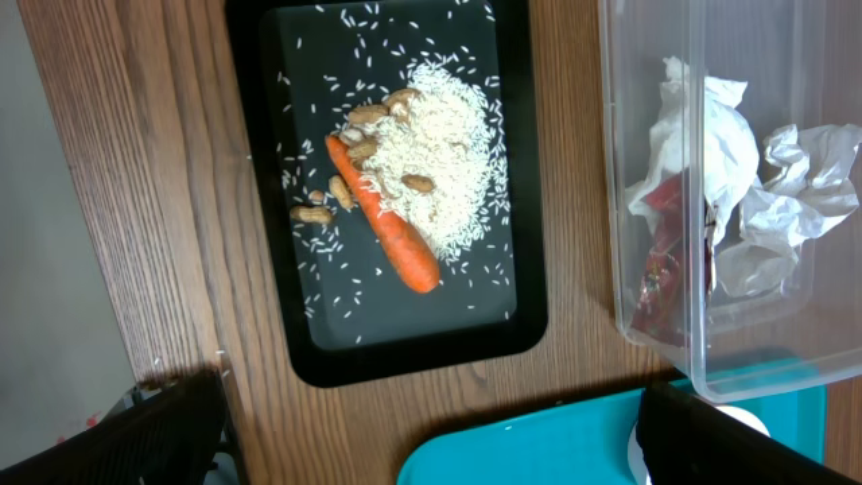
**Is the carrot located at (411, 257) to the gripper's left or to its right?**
Left.

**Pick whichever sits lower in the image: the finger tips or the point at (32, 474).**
The point at (32, 474) is lower in the image.

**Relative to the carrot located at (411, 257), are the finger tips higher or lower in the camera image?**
The finger tips are lower in the camera image.

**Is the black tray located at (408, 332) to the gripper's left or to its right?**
Left.

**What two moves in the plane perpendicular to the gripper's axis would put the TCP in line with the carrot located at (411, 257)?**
Move 15 mm left and 74 mm down.

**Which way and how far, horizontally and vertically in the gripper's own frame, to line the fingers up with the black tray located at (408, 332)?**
You'd move 19 mm left and 142 mm down.

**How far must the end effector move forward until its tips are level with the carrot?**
204 mm ahead.

